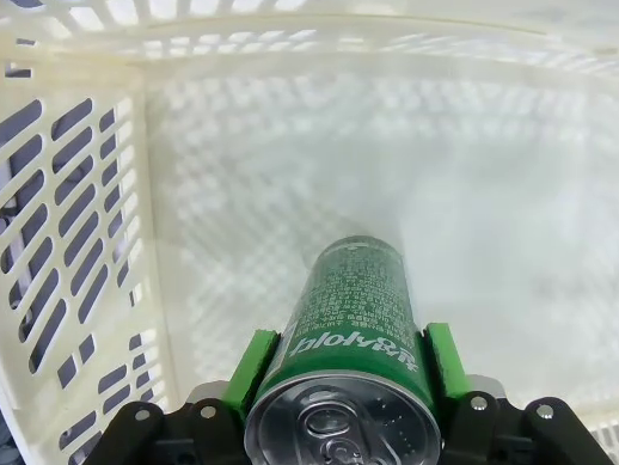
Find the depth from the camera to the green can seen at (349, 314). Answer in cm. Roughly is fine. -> 13
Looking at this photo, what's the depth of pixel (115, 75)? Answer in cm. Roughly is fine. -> 17
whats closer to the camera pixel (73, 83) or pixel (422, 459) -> pixel (422, 459)
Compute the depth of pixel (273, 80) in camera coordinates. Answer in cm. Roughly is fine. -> 20
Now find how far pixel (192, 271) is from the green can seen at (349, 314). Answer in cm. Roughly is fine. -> 13
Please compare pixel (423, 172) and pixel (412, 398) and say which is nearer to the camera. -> pixel (412, 398)
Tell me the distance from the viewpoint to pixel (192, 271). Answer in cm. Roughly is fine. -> 23
